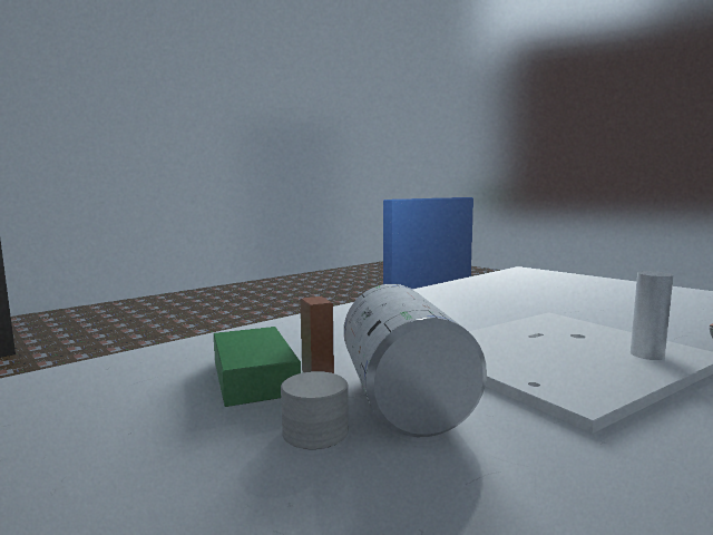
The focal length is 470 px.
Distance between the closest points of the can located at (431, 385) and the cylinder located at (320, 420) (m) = 0.01
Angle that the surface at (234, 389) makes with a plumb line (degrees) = 0
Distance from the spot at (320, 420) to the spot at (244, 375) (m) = 0.08
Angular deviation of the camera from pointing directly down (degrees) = 81
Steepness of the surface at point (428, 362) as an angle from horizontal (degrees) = 90
